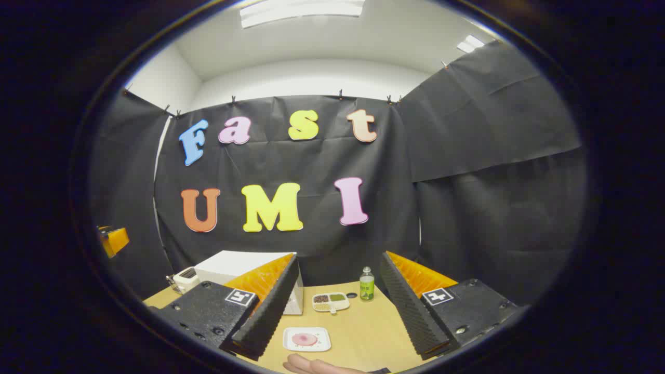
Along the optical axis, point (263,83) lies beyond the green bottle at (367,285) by 62 centimetres.
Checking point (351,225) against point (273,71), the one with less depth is point (351,225).
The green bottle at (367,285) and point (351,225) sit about 43 centimetres from each other.
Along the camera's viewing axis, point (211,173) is 83 centimetres out.
